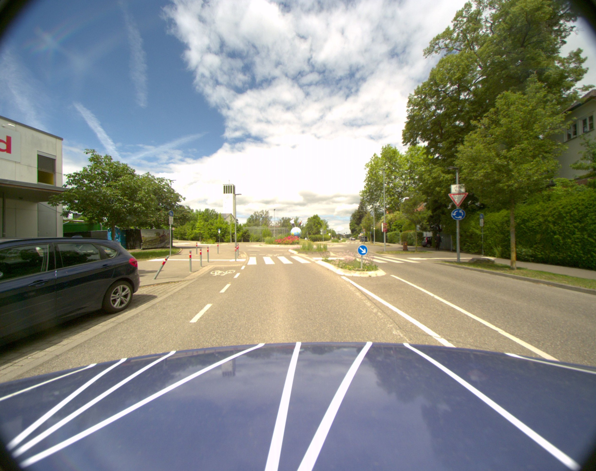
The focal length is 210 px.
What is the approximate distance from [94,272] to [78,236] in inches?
972

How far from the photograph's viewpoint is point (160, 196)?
67.6 ft

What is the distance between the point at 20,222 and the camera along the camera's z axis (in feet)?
53.9

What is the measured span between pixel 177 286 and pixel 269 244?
2497 cm

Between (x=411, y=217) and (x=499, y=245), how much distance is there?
6.29 metres

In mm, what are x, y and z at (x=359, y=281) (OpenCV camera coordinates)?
(2137, 1543, 7457)

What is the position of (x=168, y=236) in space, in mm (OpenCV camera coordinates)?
(-14274, -130, 22792)

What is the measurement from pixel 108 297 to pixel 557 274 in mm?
15893

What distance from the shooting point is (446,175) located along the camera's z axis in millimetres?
17701

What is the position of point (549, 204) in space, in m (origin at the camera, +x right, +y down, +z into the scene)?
(13.35, -1.76, 11.14)

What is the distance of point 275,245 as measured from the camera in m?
31.1

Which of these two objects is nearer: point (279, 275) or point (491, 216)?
point (279, 275)

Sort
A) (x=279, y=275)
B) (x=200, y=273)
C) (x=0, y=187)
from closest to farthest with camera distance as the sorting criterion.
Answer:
(x=279, y=275) → (x=200, y=273) → (x=0, y=187)

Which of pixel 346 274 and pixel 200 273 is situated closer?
pixel 346 274

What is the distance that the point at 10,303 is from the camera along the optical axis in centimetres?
272

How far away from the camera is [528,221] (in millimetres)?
11961

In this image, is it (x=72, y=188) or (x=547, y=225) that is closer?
(x=547, y=225)

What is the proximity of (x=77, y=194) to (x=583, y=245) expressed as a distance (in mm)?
25242

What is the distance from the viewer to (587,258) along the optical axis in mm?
9111

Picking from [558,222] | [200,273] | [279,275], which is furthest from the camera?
[558,222]

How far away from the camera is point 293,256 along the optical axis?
54.4ft

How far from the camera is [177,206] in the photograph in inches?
906

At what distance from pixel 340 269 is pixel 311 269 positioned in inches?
72.4
